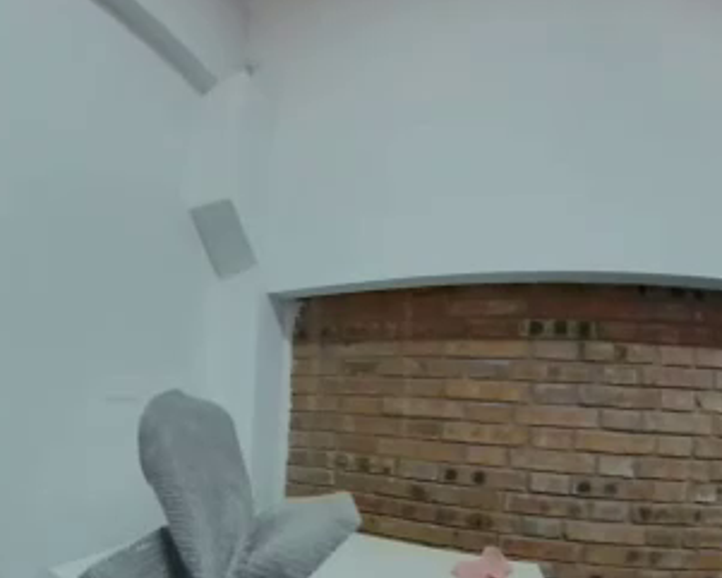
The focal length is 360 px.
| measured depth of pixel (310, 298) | 126 cm |
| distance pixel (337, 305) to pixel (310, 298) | 10 cm |
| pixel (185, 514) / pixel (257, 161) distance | 122 cm |
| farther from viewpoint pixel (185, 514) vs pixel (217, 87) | Pixel (217, 87) |
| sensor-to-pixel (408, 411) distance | 107 cm |
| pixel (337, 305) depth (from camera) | 123 cm |
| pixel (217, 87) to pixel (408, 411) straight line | 123 cm |
